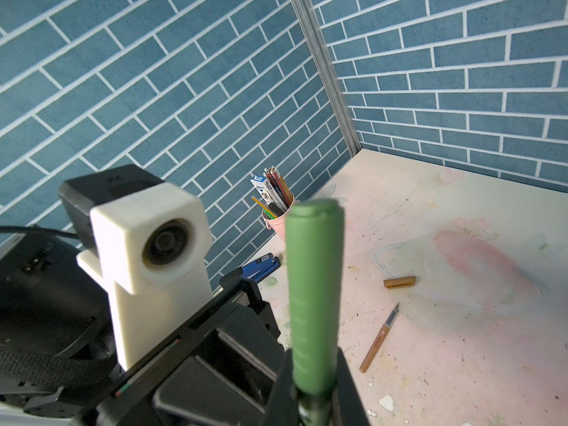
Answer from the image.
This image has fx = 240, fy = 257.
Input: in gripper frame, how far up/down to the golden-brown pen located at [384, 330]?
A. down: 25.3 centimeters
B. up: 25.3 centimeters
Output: A
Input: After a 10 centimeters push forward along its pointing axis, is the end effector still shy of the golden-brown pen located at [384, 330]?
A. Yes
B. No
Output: A
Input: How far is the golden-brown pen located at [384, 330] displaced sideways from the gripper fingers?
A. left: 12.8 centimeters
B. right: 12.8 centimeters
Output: B
